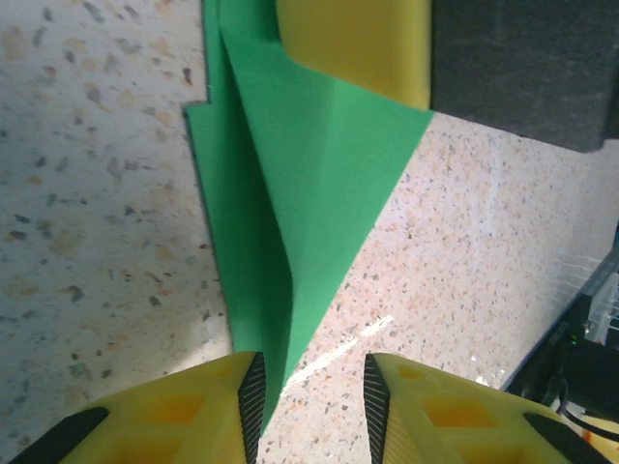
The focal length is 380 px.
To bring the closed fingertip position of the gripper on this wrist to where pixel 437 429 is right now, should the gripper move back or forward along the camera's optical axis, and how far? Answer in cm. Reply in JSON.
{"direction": "back", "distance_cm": 3.6}

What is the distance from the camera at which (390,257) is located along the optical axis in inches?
6.04

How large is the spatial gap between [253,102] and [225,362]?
6.3cm

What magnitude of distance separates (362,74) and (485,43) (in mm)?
22

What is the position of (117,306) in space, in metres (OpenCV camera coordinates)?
(-0.044, 0.017, 0.085)

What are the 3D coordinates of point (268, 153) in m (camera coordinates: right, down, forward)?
(-0.011, -0.021, 0.102)

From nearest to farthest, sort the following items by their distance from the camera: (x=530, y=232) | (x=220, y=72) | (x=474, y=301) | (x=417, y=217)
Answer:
(x=220, y=72)
(x=417, y=217)
(x=474, y=301)
(x=530, y=232)

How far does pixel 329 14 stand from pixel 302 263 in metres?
0.07

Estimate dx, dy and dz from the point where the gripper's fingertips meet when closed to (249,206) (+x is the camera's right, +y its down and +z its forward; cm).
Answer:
(-1.8, -4.1, 0.9)

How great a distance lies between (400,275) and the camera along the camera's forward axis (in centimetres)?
16.1

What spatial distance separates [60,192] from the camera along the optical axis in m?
0.07

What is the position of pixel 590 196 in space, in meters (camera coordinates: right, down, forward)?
(0.272, -0.034, 0.360)

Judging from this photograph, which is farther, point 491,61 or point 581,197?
point 581,197

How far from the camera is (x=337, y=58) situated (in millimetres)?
76

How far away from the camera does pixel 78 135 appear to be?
7.3 centimetres

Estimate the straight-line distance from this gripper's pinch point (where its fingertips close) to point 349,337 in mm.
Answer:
56

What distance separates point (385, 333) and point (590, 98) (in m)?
0.12

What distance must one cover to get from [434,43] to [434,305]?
14.9cm

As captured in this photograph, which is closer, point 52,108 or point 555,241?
point 52,108

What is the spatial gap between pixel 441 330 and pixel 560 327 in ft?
0.84

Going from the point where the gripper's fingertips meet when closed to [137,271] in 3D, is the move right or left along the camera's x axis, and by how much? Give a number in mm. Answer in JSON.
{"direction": "left", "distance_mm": 41}

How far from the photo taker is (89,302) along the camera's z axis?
8.1 cm

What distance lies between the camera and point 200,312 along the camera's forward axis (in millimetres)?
100

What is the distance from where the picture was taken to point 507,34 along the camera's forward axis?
6.1 centimetres

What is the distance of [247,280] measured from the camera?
107mm

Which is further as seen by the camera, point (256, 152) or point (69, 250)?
point (256, 152)

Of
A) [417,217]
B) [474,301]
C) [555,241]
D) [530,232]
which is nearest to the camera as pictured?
[417,217]
